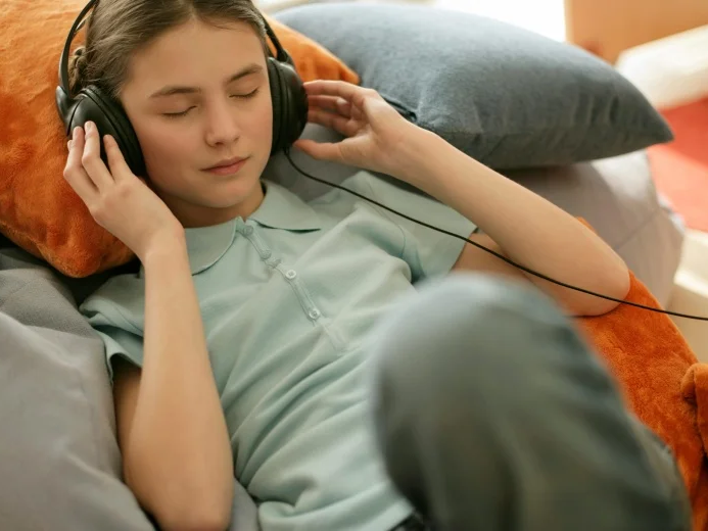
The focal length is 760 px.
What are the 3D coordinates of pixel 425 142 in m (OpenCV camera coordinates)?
(0.10, -0.17, 1.03)

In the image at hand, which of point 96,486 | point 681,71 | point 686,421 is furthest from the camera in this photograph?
point 681,71

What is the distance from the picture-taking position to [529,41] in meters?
1.31

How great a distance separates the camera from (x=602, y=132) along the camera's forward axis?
1275 mm

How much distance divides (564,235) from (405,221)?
23 centimetres

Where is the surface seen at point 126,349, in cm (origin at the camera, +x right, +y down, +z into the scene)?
(-28, 10, 92)

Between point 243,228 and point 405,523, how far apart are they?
0.48 meters

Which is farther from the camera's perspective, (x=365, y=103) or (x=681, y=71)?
(x=681, y=71)

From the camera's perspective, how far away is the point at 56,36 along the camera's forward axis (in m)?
1.06

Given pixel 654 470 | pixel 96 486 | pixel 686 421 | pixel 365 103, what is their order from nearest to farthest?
pixel 654 470 < pixel 96 486 < pixel 686 421 < pixel 365 103

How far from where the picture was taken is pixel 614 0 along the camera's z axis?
8.63 feet

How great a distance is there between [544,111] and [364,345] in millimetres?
536

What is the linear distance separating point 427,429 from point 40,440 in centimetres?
47

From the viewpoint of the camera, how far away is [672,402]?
0.93 meters

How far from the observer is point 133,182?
940 mm

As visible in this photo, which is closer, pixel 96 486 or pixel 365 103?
pixel 96 486

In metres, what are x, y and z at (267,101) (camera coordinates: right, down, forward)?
(-0.12, -0.22, 1.01)

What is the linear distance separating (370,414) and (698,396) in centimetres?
59

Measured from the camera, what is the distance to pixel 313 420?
0.87m

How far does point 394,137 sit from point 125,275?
1.37ft

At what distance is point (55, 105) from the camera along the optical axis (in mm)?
1012

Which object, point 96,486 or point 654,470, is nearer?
point 654,470

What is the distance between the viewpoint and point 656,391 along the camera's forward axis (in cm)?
94
